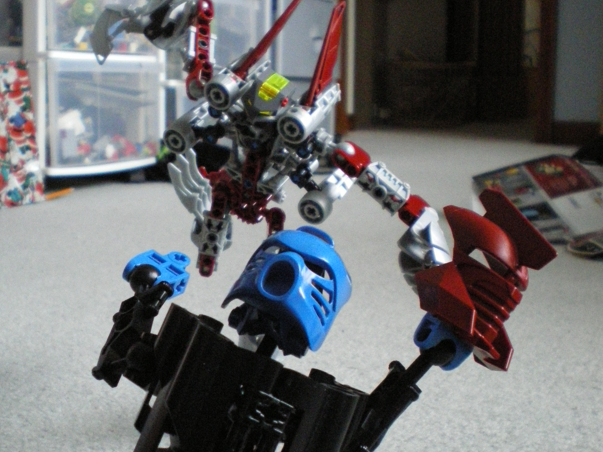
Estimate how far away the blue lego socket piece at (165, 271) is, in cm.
30.1
